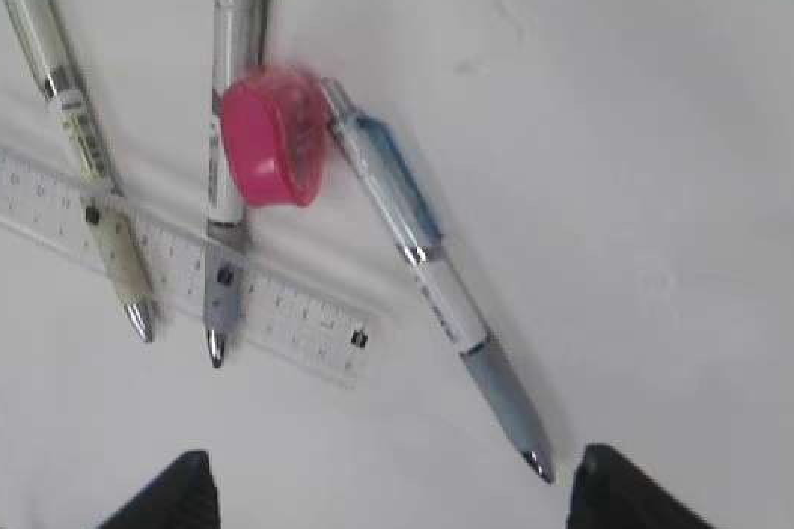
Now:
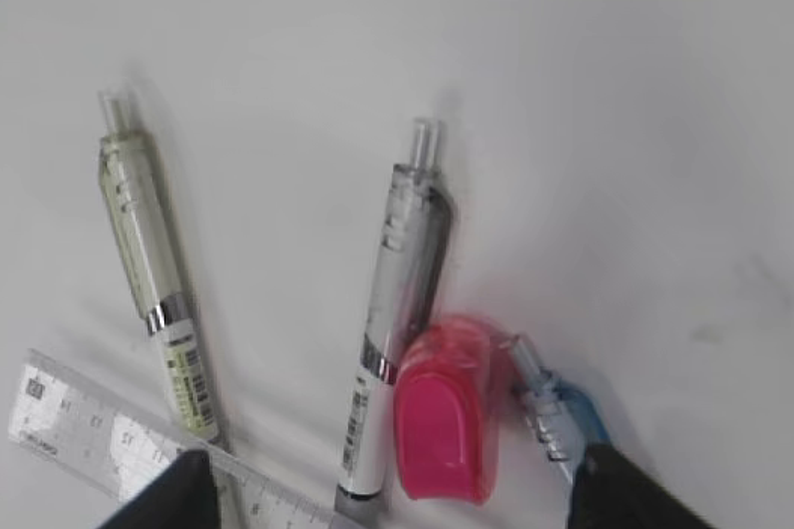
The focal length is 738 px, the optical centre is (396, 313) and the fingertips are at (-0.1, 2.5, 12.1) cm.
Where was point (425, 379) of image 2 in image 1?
[240, 93]
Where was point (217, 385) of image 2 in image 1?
[108, 147]
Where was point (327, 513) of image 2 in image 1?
[199, 238]
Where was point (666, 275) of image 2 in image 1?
[434, 17]
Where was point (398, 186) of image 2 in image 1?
out of view
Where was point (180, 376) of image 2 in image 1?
[74, 135]
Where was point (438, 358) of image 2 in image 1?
[253, 82]
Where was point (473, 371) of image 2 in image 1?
[281, 93]
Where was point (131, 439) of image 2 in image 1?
[43, 191]
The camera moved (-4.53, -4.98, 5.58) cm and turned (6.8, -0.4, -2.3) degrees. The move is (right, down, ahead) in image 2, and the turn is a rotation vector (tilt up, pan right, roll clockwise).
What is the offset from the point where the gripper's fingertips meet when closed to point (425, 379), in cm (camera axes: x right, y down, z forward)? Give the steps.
In image 1: (240, 93)
Lens distortion: small
With the camera's turn undone = (240, 93) rotated by (-6.8, 0.4, 2.3) degrees = (257, 180)
Parallax in y = 180 - 379 = -199 px
Pixels from centre = 180 - 313 = -133 px
Depth = (focal length · move down - pixels from centre · move ahead) / parallax = (738 · (-4.98) - (-133) · 5.58) / (-199) = (-3675.24 - (-742.14)) / (-199) = -2933.1 / (-199) = 14.7 cm
Right of the camera = (x - centre x) · depth / focal length = (425 - 396) · 14.7 / 738 = 0.6 cm
Down from the camera = (y - centre y) · depth / focal length = (379 - 313) · 14.7 / 738 = 1.3 cm
From the fingertips = (right, down, depth) - fingertips = (0.6, 1.3, 14.7) - (-0.1, 2.5, 12.1) = (0.7, -1.2, 2.6) cm
Between the fingers? no
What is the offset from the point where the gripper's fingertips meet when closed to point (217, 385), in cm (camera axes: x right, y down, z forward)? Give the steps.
In image 1: (108, 147)
Lens distortion: small
With the camera's turn undone = (108, 147) rotated by (-6.8, 0.4, 2.3) degrees = (125, 226)
Parallax in y = 226 - 385 = -159 px
Pixels from centre = 226 - 313 = -87 px
Depth = (focal length · move down - pixels from centre · move ahead) / parallax = (738 · (-4.98) - (-87) · 5.58) / (-159) = (-3675.24 - (-485.46)) / (-159) = -3189.78 / (-159) = 20.1 cm
Right of the camera = (x - centre x) · depth / focal length = (217 - 396) · 20.1 / 738 = -4.9 cm
Down from the camera = (y - centre y) · depth / focal length = (385 - 313) · 20.1 / 738 = 2.0 cm
From the fingertips = (right, down, depth) - fingertips = (-4.9, 2.0, 20.1) - (-0.1, 2.5, 12.1) = (-4.8, -0.5, 8.0) cm
Between the fingers? no
